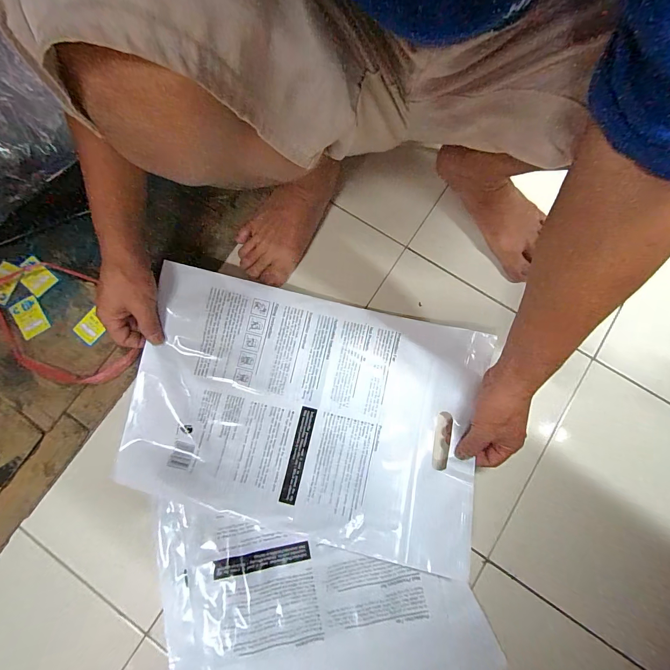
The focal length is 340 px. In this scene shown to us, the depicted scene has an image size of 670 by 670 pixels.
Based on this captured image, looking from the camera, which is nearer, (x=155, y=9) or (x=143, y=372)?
(x=155, y=9)

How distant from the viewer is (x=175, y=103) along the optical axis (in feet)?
0.482

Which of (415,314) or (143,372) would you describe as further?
(415,314)

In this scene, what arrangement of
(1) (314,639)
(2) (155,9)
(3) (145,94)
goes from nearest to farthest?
1. (2) (155,9)
2. (3) (145,94)
3. (1) (314,639)

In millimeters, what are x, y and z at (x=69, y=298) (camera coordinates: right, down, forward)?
(-379, -53, 490)

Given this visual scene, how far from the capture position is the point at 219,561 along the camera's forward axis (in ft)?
1.410

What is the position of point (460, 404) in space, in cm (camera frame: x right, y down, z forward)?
(16.3, 9.0, 44.5)

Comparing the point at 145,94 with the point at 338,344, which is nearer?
the point at 145,94

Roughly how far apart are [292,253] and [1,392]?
43.7 centimetres

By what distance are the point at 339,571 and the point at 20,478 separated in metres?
0.432

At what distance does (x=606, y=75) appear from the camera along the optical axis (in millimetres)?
218

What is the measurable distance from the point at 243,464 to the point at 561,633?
0.551 metres

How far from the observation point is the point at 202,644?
410 mm

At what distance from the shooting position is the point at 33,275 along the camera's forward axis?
489 millimetres

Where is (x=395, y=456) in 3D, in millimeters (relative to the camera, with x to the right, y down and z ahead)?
(78, 156, 441)

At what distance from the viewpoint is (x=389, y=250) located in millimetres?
515

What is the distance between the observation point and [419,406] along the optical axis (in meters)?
0.456

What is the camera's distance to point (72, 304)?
0.488 meters

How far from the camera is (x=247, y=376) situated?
463 mm

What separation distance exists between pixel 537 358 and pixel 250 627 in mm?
449

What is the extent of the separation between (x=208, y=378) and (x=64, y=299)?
0.808ft

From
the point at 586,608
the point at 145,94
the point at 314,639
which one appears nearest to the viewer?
the point at 145,94

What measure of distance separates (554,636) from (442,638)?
0.268 m
